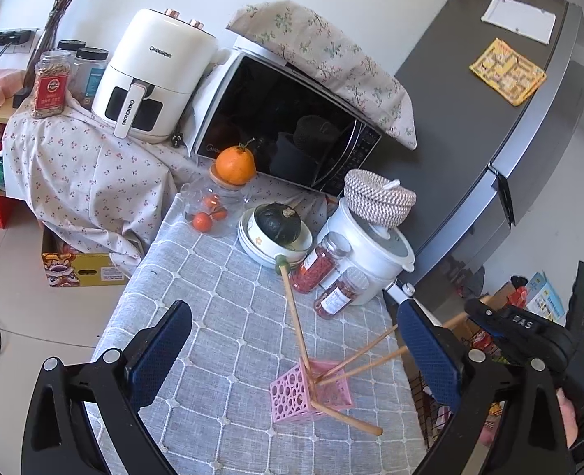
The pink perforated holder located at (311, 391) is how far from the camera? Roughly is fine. I'd estimate 27 centimetres.
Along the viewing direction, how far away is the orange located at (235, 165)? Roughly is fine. Close to 46 centimetres.
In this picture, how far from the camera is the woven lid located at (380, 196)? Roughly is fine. It's 50 centimetres away.
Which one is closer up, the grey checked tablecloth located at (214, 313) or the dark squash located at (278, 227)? That would be the grey checked tablecloth.
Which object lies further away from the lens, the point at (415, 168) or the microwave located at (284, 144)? The point at (415, 168) is the farther one.
